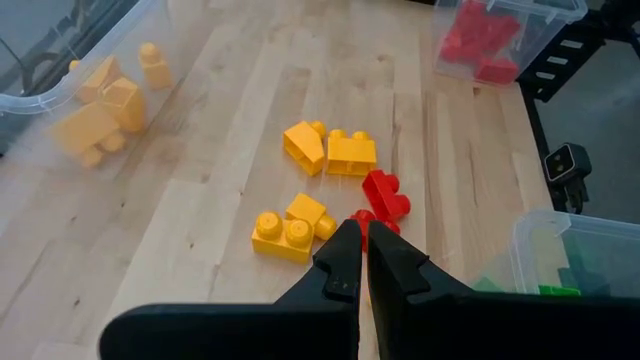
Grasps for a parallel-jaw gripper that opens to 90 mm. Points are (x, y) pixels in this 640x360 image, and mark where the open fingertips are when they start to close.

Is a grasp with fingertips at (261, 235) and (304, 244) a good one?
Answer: No

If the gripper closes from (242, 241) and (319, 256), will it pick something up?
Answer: Yes

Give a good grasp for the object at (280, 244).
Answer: [[246, 232], [319, 245]]

